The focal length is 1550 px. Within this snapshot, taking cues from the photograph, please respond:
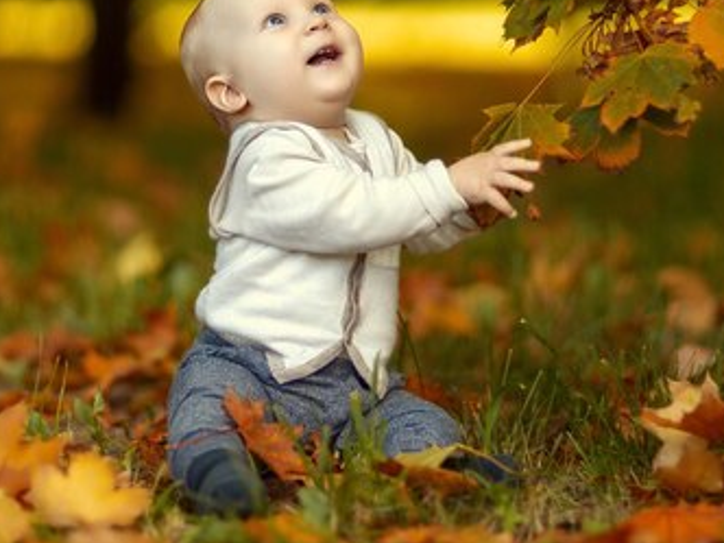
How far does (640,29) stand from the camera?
2380mm

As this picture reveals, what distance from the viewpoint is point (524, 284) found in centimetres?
394

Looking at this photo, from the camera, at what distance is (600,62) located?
7.82ft

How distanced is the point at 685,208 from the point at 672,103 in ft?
10.0

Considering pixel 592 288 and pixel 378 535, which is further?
pixel 592 288

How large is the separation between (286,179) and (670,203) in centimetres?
322

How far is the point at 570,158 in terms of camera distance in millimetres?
2396

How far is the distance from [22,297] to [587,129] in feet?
6.70

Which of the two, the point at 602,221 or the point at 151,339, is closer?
the point at 151,339

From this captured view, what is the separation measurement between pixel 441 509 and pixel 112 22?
892 centimetres

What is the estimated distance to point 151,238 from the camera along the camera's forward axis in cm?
468

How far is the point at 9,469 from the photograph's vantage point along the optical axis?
2151 mm

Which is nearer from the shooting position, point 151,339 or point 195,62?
point 195,62

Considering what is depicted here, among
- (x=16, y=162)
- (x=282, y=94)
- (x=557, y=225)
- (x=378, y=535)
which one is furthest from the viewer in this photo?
(x=16, y=162)

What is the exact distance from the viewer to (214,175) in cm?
668

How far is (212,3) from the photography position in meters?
2.46

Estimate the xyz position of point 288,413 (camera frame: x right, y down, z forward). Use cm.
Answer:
(-12, 23, 247)

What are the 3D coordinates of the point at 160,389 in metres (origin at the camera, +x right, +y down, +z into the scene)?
(-0.40, 0.23, 3.06)

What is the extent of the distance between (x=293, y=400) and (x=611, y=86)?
703mm

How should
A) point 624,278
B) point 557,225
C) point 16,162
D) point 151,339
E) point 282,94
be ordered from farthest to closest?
point 16,162 > point 557,225 > point 624,278 > point 151,339 > point 282,94

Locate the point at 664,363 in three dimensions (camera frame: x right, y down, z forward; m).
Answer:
(0.61, 0.18, 3.13)

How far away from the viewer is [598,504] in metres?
2.25

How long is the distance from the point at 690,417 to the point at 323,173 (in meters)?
0.66
